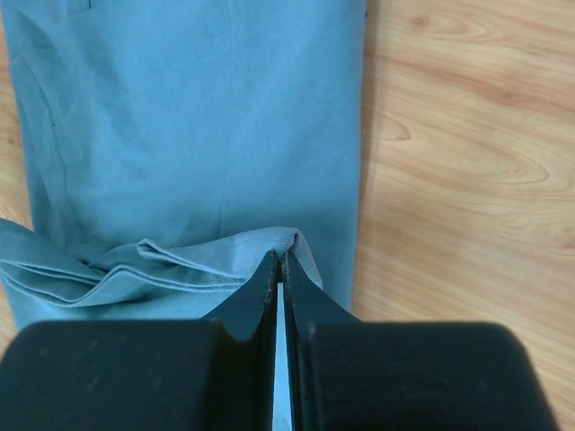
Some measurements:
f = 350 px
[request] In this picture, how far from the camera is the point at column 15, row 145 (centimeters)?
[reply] Approx. 28.5 centimeters
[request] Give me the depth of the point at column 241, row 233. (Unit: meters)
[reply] Approx. 0.203 meters
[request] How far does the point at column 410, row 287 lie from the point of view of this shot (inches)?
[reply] Approx. 7.3 inches
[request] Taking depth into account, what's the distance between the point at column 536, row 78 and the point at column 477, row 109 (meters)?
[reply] Approx. 0.025 meters
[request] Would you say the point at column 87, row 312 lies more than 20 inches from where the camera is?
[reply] No
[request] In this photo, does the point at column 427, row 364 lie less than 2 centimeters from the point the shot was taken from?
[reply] No
